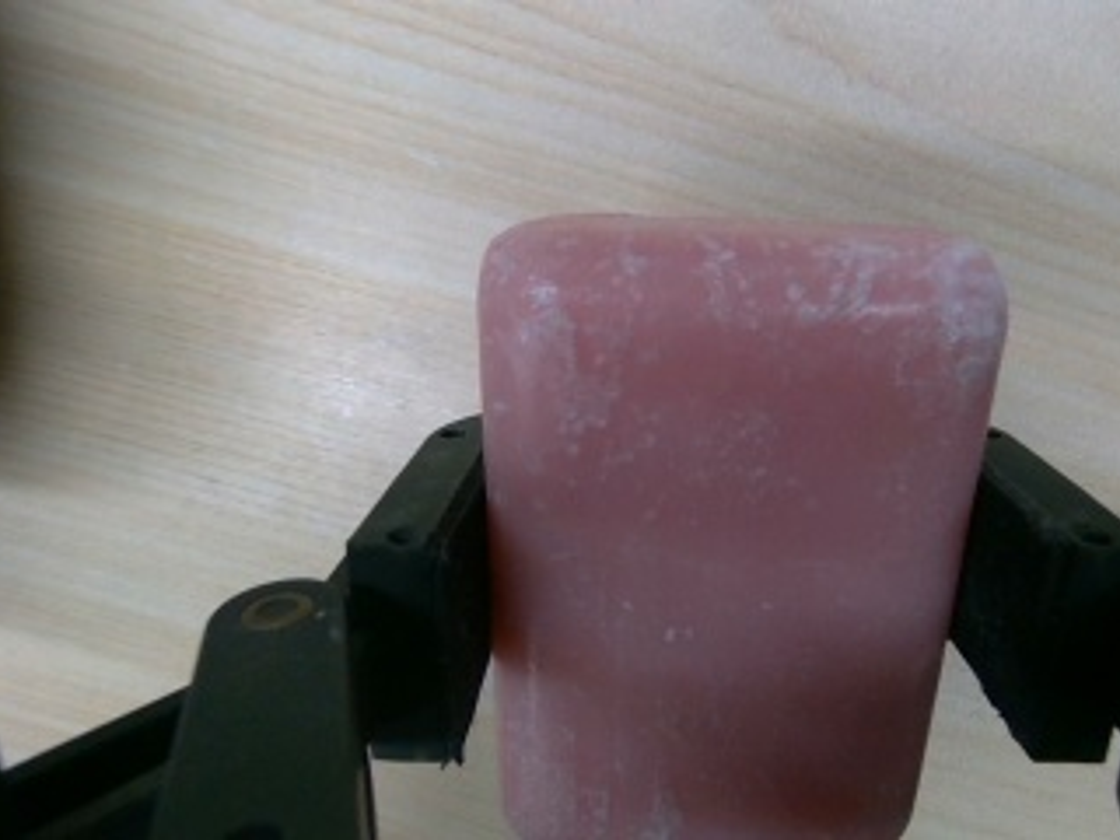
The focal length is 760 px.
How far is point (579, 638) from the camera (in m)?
0.08
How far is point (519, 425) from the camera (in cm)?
7.5
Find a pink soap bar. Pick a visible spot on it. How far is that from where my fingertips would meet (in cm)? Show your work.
Where the fingertips would meet: pixel (706, 463), depth ≈ 11.2 cm
Pink soap bar: pixel (743, 365), depth ≈ 7.0 cm
Ahead = object depth − fingertip depth = 7.0 − 11.2 = -4.2 cm
Right of the fingertips ≈ 0.0 cm
Down from the fingertips ≈ -1.1 cm
Distance = √(ahead² + right² + down²) = √((-4.2)² + 0.0² + (-1.1)²) = 4.3 cm
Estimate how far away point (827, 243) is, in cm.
7.0
